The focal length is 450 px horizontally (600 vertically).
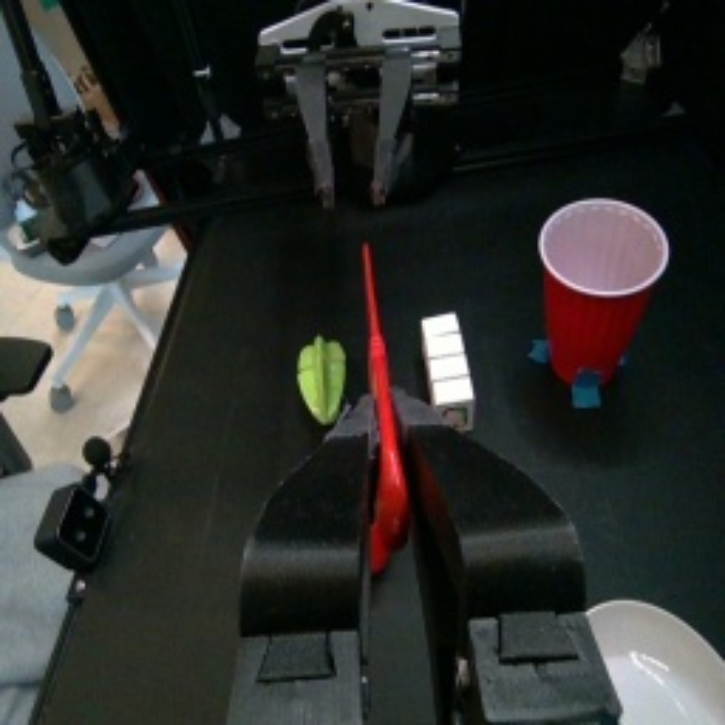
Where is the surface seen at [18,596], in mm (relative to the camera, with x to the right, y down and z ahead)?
(-434, 221, 550)

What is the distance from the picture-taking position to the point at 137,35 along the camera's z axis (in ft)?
2.495

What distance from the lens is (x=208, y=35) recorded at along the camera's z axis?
0.752 metres

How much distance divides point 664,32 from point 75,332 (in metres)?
2.081

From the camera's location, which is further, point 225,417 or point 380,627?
point 225,417

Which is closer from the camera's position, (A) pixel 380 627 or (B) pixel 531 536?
(B) pixel 531 536

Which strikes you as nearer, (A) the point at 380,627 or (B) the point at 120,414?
(A) the point at 380,627

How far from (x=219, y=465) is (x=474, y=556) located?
0.418 meters

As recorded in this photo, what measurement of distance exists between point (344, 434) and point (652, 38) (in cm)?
89.7

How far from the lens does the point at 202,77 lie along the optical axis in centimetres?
77.5

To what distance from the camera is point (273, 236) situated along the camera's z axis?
66.4 centimetres

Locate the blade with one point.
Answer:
[378, 397]

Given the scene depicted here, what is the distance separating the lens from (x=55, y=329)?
188.6 cm

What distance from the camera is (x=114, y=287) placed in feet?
5.423

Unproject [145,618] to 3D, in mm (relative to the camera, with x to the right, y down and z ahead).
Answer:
(-188, 166, 378)

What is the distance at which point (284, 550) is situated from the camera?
0.074 m

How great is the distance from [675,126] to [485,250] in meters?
0.349

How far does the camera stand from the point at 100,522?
424mm
